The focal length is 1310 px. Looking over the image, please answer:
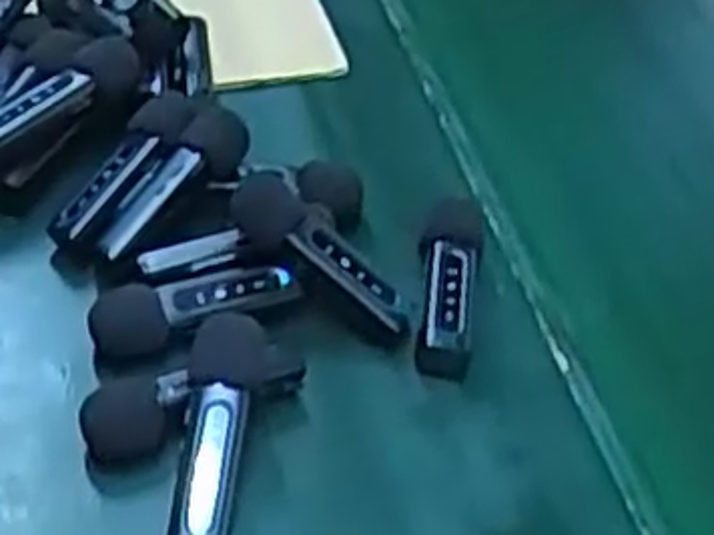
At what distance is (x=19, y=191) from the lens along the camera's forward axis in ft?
1.35

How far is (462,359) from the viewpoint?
15.51 inches

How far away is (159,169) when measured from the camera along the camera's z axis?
40.3cm

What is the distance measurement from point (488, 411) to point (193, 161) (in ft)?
0.39

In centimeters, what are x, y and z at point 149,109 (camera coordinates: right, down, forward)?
(-6.8, -5.2, 42.1)

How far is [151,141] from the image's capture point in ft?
1.34

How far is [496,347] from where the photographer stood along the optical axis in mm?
402

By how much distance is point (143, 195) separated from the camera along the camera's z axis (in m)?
0.40

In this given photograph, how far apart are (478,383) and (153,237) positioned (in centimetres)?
10.7

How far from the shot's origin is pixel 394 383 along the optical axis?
38.7 centimetres

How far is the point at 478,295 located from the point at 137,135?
0.390 ft

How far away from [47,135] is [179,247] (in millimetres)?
61

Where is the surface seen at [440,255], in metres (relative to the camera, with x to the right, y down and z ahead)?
(0.026, -0.004, 0.412)

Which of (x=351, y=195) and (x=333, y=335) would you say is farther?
(x=351, y=195)

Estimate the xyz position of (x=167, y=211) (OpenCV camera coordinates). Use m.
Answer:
(-0.059, -0.017, 0.403)

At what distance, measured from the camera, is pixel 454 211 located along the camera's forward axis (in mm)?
426

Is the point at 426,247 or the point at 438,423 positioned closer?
the point at 438,423

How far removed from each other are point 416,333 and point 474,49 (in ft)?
4.32

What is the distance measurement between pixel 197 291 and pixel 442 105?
6.52 inches

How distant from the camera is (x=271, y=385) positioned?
37.5 cm

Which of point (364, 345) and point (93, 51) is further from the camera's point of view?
point (93, 51)
